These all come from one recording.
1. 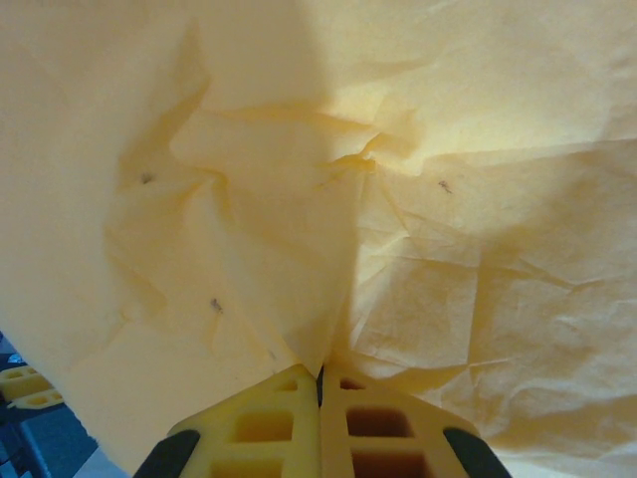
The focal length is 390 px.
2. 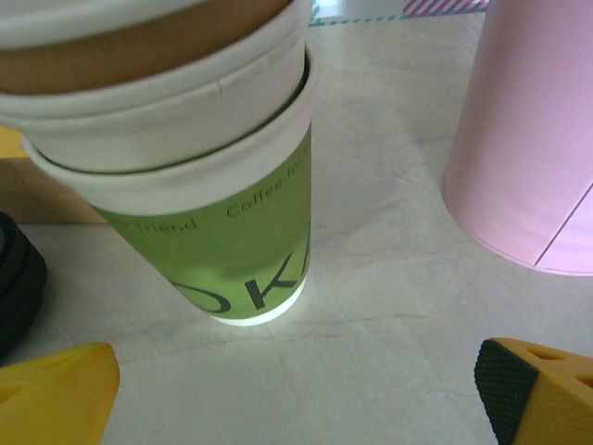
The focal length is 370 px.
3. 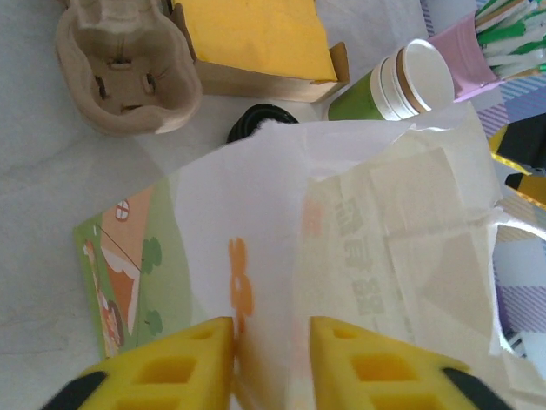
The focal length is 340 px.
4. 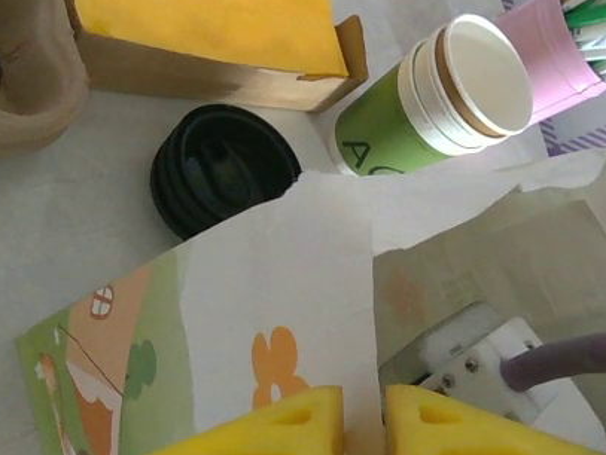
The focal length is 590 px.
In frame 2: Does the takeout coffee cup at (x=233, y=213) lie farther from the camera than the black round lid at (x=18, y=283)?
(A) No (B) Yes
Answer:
A
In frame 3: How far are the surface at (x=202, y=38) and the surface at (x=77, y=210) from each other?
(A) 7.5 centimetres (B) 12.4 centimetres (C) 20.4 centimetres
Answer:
C
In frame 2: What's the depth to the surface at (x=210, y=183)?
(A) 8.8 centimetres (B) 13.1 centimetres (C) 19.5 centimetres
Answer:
A
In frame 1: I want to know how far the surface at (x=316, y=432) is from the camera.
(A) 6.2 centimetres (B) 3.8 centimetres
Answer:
A
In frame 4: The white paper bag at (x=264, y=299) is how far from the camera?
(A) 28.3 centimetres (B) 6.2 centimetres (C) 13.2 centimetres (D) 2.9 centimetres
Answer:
C
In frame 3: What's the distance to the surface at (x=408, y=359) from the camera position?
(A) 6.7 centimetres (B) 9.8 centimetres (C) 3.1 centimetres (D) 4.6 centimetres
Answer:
A
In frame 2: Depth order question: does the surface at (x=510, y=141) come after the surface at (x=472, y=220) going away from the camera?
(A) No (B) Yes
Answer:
A
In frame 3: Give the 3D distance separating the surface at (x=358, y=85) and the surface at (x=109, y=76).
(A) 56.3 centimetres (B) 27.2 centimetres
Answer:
B
